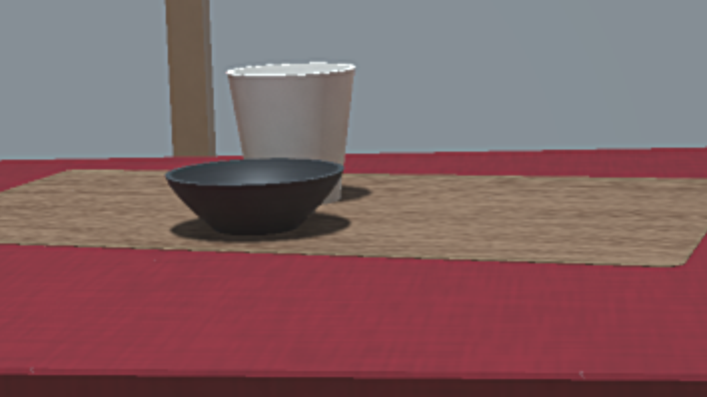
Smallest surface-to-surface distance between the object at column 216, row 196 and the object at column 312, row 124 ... 0.013 m
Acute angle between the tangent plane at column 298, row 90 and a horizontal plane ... 82°
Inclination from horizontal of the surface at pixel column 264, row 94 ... 82°
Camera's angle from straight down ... 81°
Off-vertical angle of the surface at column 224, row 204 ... 38°
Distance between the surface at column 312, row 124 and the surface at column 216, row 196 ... 0.118 m
